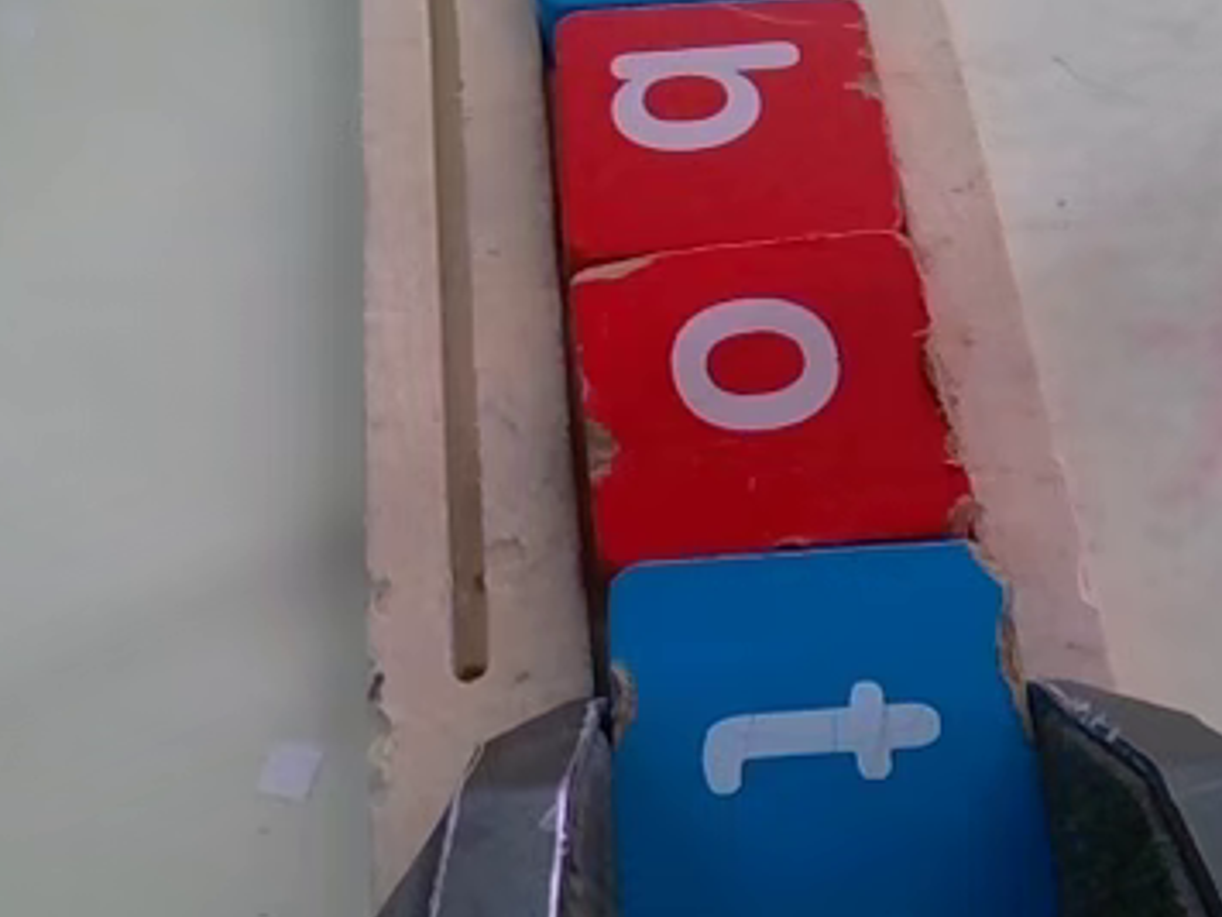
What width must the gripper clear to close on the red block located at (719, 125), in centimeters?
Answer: 3.1 centimeters
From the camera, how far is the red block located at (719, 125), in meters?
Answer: 0.128 meters
